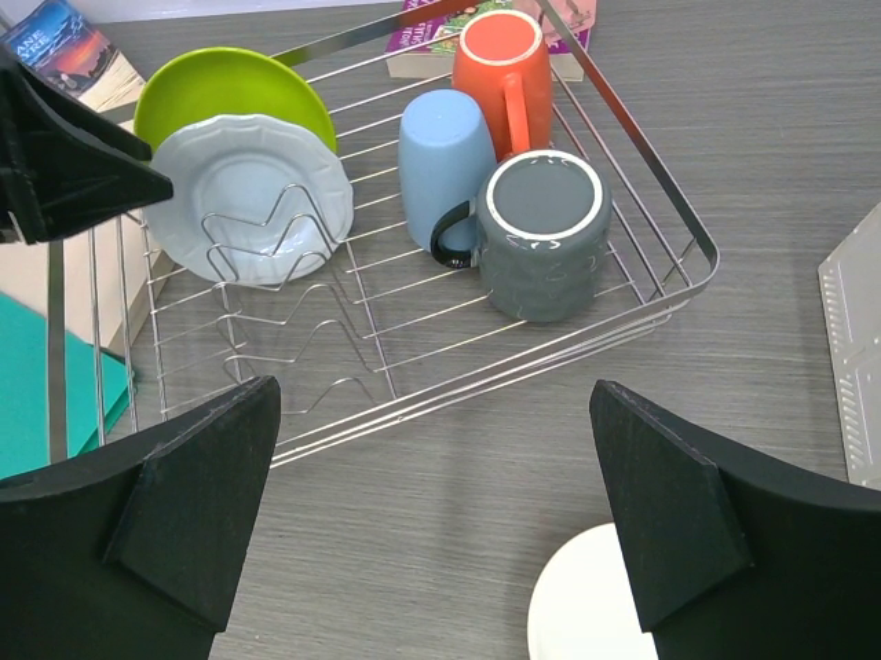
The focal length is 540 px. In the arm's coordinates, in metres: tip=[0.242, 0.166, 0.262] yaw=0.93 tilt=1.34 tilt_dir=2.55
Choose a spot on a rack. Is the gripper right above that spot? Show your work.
Rack: at (490, 387)
Spot straight below the gripper: (510, 513)
Gap right in the picture: about -0.009 m
Gap up in the picture: about 0.091 m
Picture right, in the arm's axes = (cos(yaw), sin(yaw)) = (cos(0.93), sin(0.93)) = (0.598, 0.802)
Picture up, in the arm's axes = (-sin(yaw), cos(yaw)) = (-0.802, 0.598)
Move = gap right * picture right + gap up * picture up = -0.009 * (0.598, 0.802) + 0.091 * (-0.802, 0.598) = (-0.078, 0.047) m
Goal = tip + move = (0.242, 0.166) + (-0.078, 0.047) = (0.164, 0.213) m
Distance to move = sqrt((-0.078)^2 + 0.047^2) = 0.091 m
Lined up (within 0.02 m)? 0.091 >= 0.02, so no
